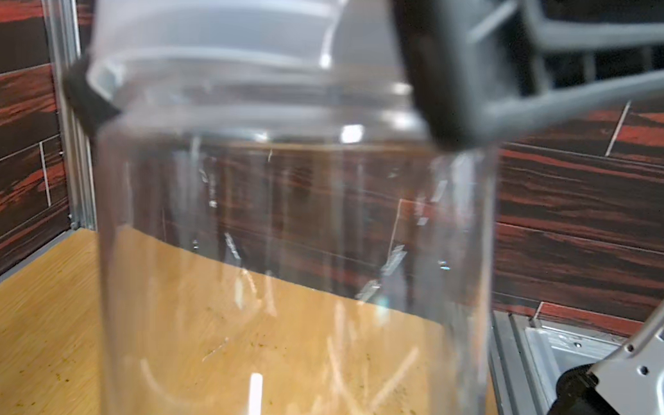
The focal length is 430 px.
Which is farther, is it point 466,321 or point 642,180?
point 642,180

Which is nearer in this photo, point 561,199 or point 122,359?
point 122,359

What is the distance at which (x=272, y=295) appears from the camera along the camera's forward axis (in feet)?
0.199

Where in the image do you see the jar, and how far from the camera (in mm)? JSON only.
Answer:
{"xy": [294, 285], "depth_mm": 61}

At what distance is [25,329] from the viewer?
1.654 feet

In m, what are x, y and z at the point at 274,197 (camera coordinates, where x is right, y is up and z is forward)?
(-0.008, 0.001, 0.060)

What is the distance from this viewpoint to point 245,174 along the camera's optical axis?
0.194ft

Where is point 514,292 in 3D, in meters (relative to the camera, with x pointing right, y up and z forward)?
(0.267, -0.119, 0.690)

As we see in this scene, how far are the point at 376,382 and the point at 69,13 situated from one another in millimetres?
766

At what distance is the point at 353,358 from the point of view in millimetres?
64

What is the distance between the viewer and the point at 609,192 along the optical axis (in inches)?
24.33

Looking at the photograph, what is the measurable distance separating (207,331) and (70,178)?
801 mm

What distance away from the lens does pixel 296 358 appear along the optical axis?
6.2 cm

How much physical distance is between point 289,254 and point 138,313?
0.024 m

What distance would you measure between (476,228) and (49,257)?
2.422ft

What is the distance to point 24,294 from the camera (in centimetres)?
55.5

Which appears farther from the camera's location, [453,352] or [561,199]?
[561,199]

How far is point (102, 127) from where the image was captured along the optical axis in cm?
6.3
